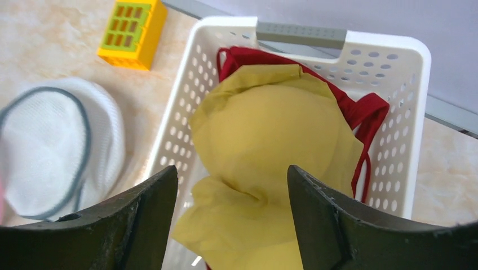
For the white perforated basket at column 380, row 66, what's the left/right correction for the gripper in m? Right by 0.135m.
My fingers vs the yellow garment at column 268, row 122: how far apart, left to right in m? Right by 0.029m.
I need the approach-axis distance from the fingertips to the white perforated basket at column 380, row 66. Use m. 0.113m.
how far ahead along the gripper direction is the yellow garment at column 268, row 122
Use m. 0.063m.
